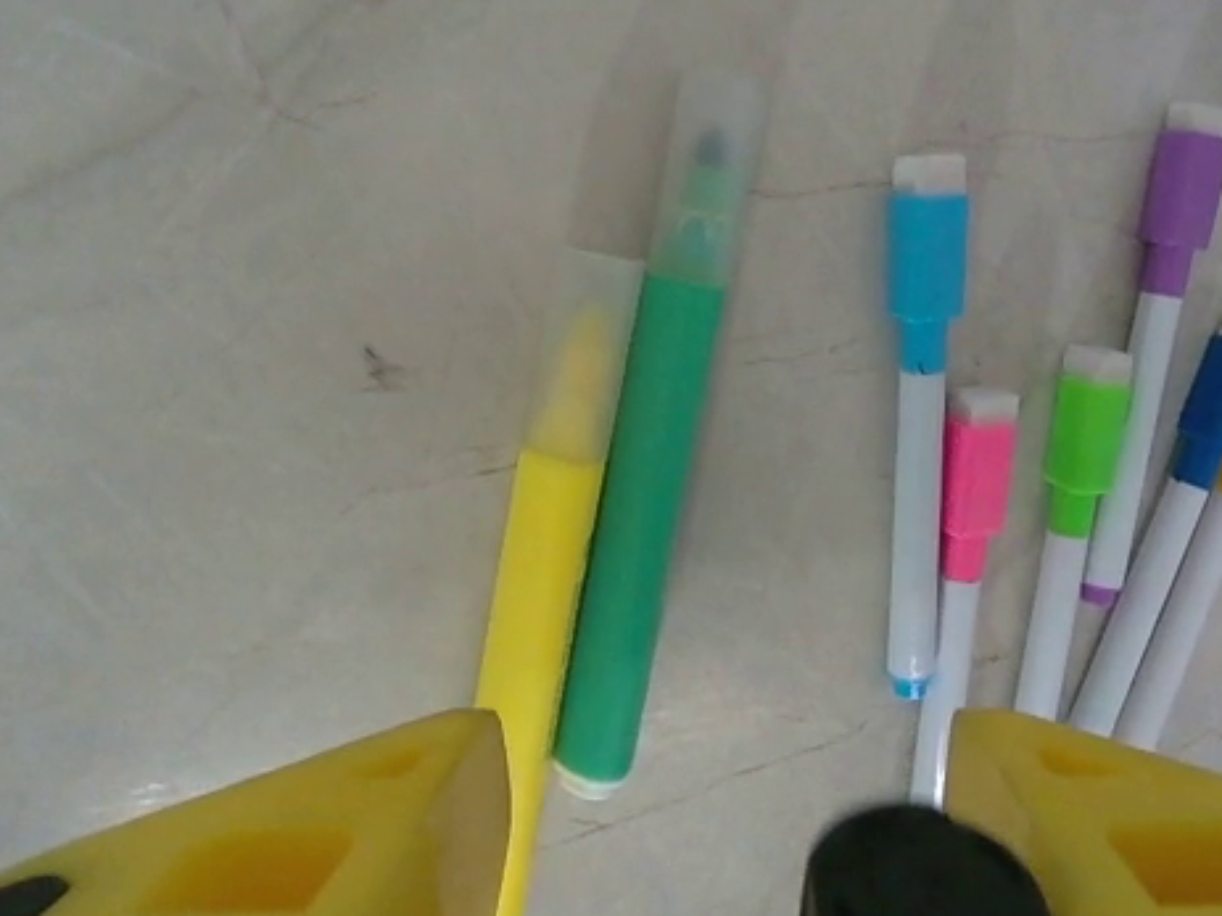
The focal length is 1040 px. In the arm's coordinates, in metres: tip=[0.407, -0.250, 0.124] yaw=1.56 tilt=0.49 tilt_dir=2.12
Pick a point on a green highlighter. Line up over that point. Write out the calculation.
Green highlighter: pixel (650, 500)
Spot straight below the gripper: (486, 472)
Offset right in the picture ≈ 0.025 m
Offset up in the picture ≈ -0.005 m
Picture right, in the arm's axes = (cos(yaw), sin(yaw)) = (cos(1.56), sin(1.56)) = (0.011, 1.000)
Picture up, in the arm's axes = (-sin(yaw), cos(yaw)) = (-1.000, 0.011)
Move = offset right × picture right + offset up × picture up = 0.025 × (0.011, 1.000) + (-0.005) × (-1.000, 0.011) = (0.005, 0.025) m
New position = tip + move = (0.407, -0.250) + (0.005, 0.025) = (0.412, -0.225) m
Distance to move = √(0.005² + 0.025²) = 0.025 m
Lined up before the move (within 0.02 m)? 0.025 ≥ 0.02, so no
